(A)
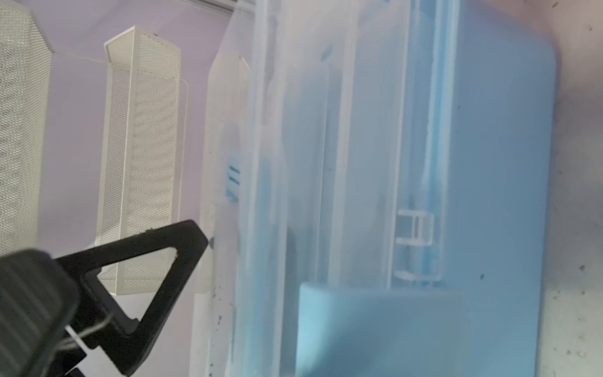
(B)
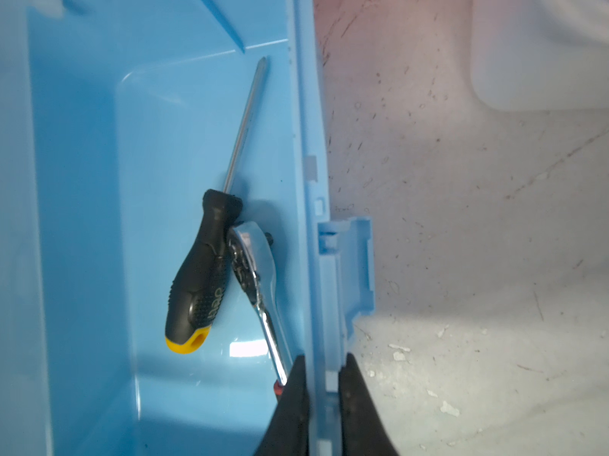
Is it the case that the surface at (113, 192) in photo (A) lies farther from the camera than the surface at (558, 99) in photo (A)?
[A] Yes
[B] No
[A] Yes

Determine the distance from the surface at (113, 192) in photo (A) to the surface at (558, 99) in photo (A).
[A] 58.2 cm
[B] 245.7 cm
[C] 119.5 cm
[A] 58.2 cm

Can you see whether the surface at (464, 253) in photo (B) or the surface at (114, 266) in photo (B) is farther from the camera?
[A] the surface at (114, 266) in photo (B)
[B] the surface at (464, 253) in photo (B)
[A] the surface at (114, 266) in photo (B)

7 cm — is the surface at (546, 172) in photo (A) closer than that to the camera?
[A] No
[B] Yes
[A] No

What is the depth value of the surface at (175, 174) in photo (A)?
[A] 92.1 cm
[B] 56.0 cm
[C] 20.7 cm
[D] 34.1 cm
[B] 56.0 cm

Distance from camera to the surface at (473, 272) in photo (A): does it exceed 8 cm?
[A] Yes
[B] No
[A] Yes

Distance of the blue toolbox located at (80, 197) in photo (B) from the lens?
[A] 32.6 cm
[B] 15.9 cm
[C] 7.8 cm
[B] 15.9 cm

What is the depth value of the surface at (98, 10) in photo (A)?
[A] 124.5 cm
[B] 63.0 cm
[B] 63.0 cm

